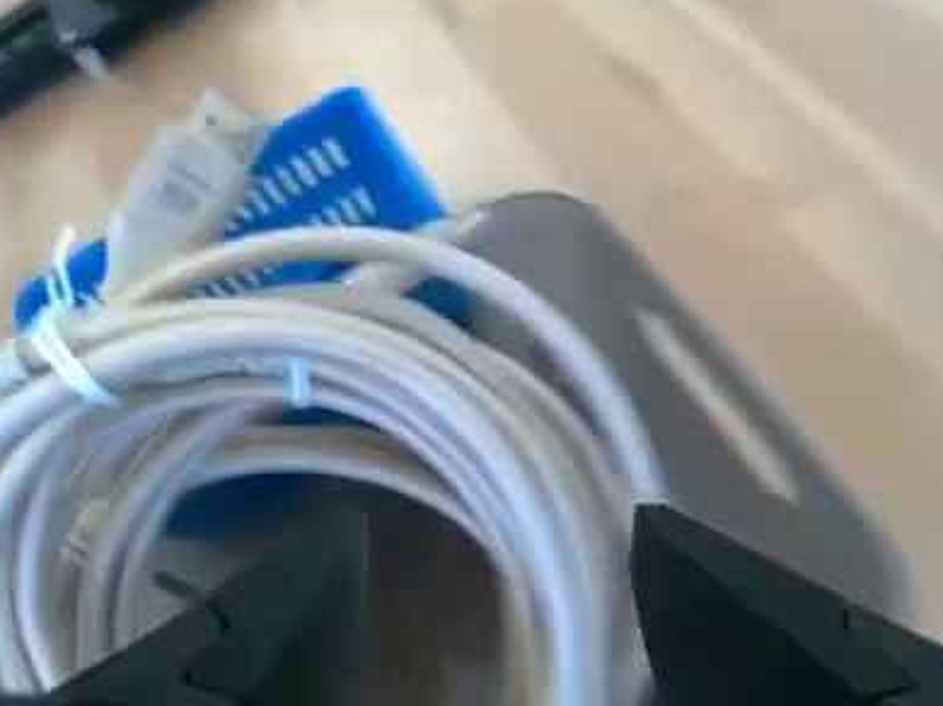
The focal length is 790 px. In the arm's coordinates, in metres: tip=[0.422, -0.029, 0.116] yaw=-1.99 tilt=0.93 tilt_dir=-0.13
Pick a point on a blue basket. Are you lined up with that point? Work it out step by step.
Blue basket: pixel (337, 175)
Going straight down, the gripper lands at: (595, 637)
Offset right in the picture ≈ -0.084 m
Offset up in the picture ≈ 0.181 m
Picture right, in the arm's axes = (cos(yaw), sin(yaw)) = (cos(-1.99), sin(-1.99)) = (-0.407, -0.913)
Picture up, in the arm's axes = (-sin(yaw), cos(yaw)) = (0.913, -0.407)
Move = offset right × picture right + offset up × picture up = -0.084 × (-0.407, -0.913) + 0.181 × (0.913, -0.407) = (0.199, 0.003) m
Target = tip + move = (0.422, -0.029) + (0.199, 0.003) = (0.621, -0.026) m
Distance to move = √(0.199² + 0.003²) = 0.199 m
Lined up (within 0.02 m)? 0.199 ≥ 0.02, so no
